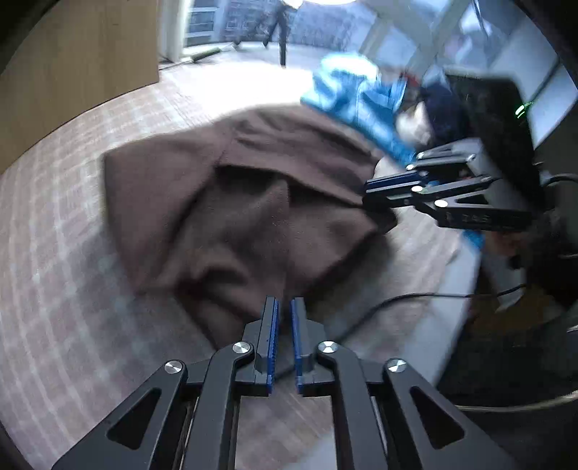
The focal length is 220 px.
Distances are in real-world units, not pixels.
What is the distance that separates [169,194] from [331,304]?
169mm

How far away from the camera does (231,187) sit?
6.41 inches

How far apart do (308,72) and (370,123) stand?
25.9 centimetres

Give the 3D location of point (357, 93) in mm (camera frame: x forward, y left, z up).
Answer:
(323, -129, 272)

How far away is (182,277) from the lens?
0.432 feet

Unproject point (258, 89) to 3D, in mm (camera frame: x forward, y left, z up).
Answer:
(329, 51, 276)

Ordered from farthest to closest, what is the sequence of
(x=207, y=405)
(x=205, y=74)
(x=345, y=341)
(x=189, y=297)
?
(x=205, y=74)
(x=345, y=341)
(x=189, y=297)
(x=207, y=405)

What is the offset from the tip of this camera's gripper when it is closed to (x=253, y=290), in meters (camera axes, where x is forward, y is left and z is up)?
(0.008, 0.021, 0.004)

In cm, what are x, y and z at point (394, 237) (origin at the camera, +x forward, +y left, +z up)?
(27.0, -14.2, 0.7)

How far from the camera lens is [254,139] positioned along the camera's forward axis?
0.600 feet

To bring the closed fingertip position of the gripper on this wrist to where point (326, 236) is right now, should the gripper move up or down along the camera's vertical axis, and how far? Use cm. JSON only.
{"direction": "up", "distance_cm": 3.9}

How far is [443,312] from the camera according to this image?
0.248 metres

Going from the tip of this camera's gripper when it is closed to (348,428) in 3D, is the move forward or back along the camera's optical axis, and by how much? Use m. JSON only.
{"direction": "back", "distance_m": 0.091}

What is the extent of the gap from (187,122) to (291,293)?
0.855 ft

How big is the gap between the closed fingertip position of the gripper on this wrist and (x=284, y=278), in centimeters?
2.0

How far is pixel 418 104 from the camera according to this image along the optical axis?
1.067 ft

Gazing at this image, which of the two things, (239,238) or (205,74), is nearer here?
(239,238)

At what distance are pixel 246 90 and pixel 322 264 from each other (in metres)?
0.335

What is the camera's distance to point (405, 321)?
221 millimetres

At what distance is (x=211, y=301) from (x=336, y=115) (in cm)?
35.5

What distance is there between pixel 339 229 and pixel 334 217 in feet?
0.033

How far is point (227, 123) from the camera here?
0.193m

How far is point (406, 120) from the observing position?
1.074 feet

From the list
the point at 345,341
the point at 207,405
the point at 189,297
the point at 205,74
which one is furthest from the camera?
the point at 205,74

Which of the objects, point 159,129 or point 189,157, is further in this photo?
point 159,129

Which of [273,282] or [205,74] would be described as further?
[205,74]

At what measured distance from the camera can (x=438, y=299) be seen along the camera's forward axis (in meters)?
0.253
